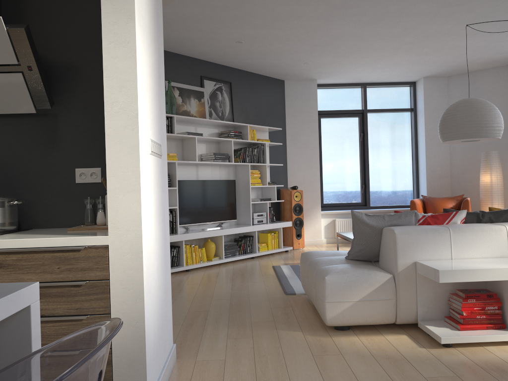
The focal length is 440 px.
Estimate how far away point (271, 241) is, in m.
7.11
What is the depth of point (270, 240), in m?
7.12
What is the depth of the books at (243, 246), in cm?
665.9
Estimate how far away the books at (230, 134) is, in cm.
671.5
